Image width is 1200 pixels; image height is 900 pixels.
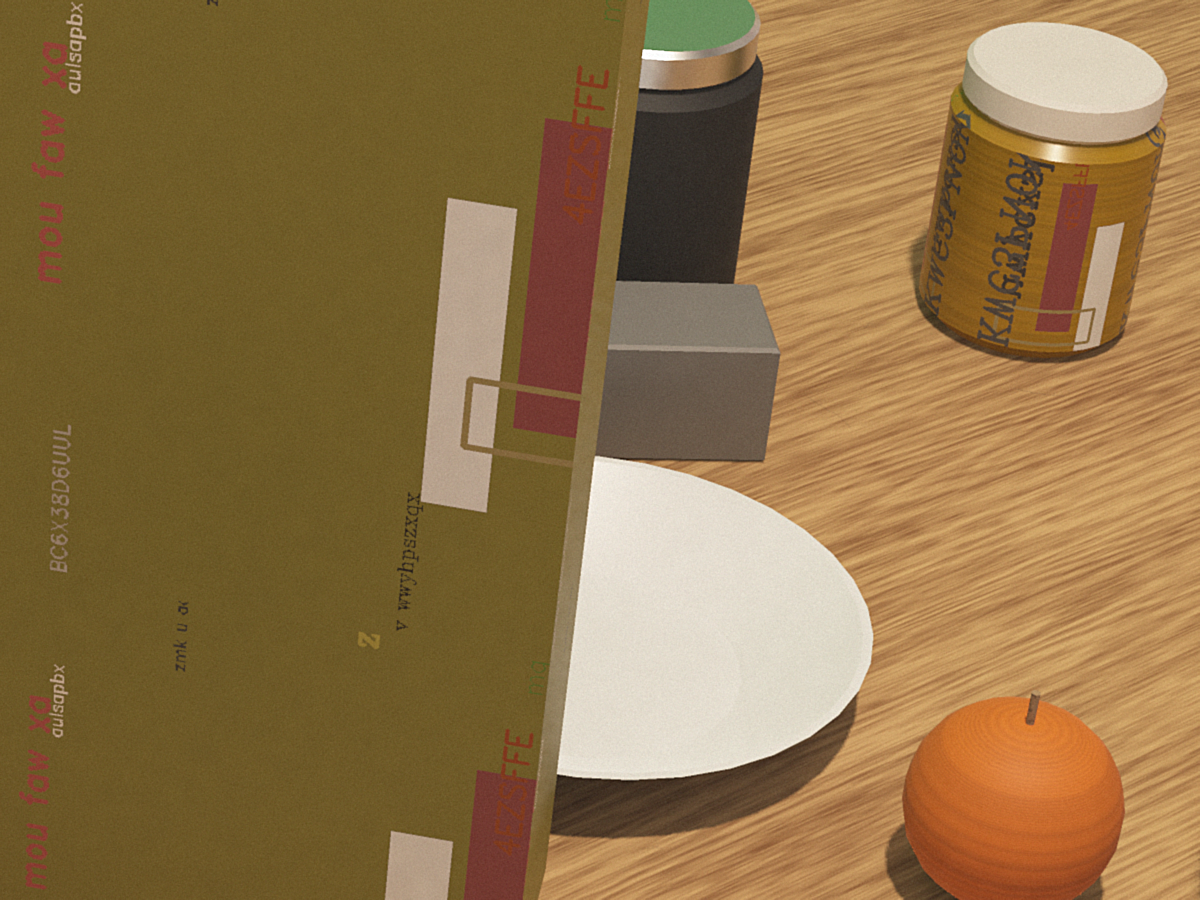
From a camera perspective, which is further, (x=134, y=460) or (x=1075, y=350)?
(x=1075, y=350)

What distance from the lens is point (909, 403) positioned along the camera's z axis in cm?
120.8

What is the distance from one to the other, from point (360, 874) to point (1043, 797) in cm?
18.6

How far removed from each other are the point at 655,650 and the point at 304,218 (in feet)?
0.945

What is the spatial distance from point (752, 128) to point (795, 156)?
0.158 metres

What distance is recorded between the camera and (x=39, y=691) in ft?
2.909

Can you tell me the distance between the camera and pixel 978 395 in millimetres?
1217

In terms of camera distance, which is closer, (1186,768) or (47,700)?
(47,700)

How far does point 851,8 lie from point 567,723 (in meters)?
0.555

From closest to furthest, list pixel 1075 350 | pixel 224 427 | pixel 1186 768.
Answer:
pixel 224 427, pixel 1186 768, pixel 1075 350

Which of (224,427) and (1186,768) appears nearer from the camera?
(224,427)

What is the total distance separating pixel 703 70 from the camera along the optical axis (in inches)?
46.19

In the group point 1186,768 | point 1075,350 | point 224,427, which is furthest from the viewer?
point 1075,350

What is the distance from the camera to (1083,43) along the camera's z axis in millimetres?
1235

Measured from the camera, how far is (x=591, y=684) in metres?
1.038

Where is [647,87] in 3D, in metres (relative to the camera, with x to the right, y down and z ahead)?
(0.016, -0.122, 1.171)

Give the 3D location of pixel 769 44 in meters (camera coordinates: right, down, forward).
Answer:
(0.071, -0.169, 1.450)

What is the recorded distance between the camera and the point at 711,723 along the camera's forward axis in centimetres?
102.7

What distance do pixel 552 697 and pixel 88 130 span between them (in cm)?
19.2

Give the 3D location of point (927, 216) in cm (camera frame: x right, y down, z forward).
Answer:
(12.5, -8.9, 133.1)

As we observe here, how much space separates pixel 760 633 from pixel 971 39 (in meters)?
0.485

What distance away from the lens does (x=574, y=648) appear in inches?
41.44

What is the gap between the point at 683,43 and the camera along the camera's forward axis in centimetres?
117.4
